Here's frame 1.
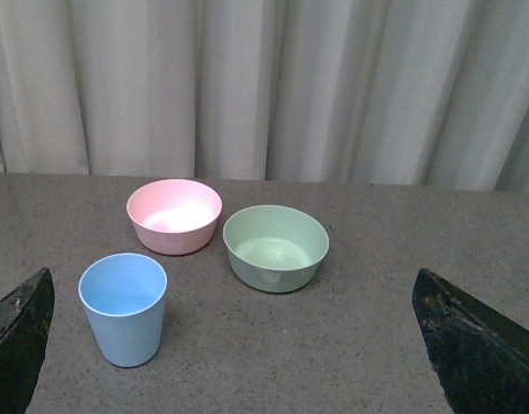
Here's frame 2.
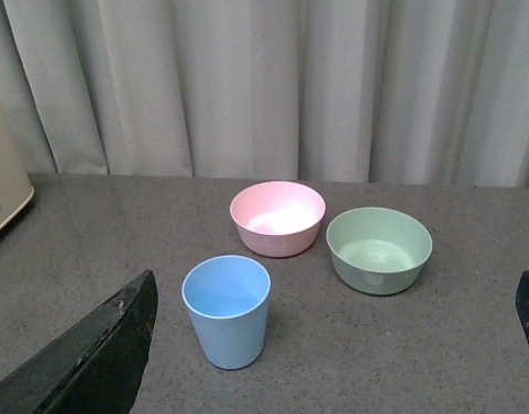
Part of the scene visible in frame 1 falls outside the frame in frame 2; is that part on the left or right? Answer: right
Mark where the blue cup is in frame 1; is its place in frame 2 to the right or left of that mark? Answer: right
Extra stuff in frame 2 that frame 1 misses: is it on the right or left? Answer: left
